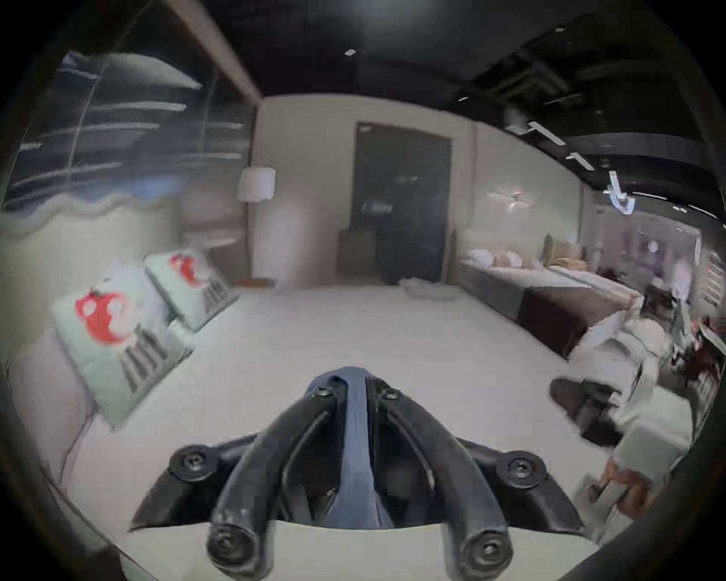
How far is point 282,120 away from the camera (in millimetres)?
2154

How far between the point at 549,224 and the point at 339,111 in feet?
14.226

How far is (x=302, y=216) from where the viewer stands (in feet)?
8.502

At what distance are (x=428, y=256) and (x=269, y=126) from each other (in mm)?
2947

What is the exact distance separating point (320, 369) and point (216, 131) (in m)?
2.307

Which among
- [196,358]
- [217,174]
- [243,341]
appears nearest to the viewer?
[196,358]

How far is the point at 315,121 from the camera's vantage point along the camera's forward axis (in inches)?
88.08

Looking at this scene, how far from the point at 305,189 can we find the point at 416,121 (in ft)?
6.137

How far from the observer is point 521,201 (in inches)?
116.21

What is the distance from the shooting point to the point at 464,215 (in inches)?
115.58

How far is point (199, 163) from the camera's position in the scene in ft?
4.171

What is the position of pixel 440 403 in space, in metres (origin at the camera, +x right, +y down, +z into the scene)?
(0.196, 0.290, 0.480)

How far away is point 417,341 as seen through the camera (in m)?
0.775

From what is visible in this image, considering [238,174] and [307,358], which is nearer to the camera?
[307,358]

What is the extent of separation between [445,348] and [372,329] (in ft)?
0.966

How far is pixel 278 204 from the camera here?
2482 millimetres

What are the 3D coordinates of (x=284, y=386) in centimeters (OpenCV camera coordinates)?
(-21.2, 26.0, 51.9)

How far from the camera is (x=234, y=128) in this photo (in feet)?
5.479

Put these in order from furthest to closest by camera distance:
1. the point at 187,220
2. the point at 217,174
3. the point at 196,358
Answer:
the point at 217,174
the point at 187,220
the point at 196,358

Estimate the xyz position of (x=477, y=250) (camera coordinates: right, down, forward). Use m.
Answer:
(1.644, -0.575, 2.791)

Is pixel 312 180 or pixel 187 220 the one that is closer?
pixel 187 220

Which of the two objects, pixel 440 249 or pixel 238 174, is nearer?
pixel 238 174

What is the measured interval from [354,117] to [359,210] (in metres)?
1.350
